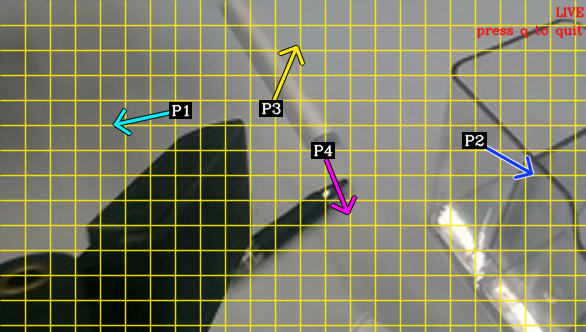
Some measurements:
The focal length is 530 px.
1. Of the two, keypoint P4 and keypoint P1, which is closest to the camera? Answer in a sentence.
When keypoint P4 and keypoint P1 are compared by distance to the camera, the closer is keypoint P4.
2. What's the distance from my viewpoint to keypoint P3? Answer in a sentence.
In camera coordinates, keypoint P3 has a depth of 33.8 cm.
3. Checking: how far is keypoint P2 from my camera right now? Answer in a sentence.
Relative to the camera, keypoint P2 sits at a depth of 15.3 cm.
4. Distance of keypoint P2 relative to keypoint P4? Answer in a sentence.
Measured in 3D, the distance from keypoint P4 to keypoint P2 is 12.1 cm.
